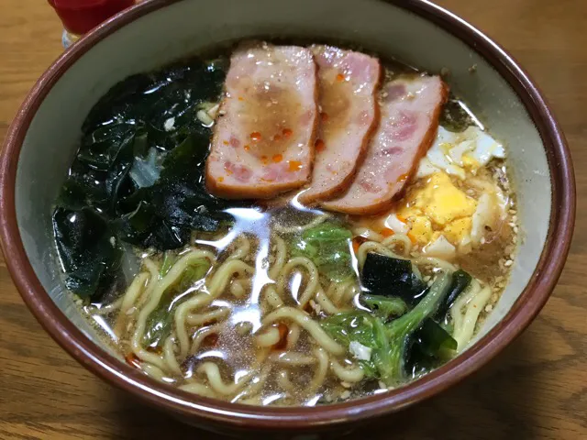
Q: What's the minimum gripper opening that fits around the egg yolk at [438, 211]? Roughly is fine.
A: 25 millimetres
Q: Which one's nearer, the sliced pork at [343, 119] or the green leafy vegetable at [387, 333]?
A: the green leafy vegetable
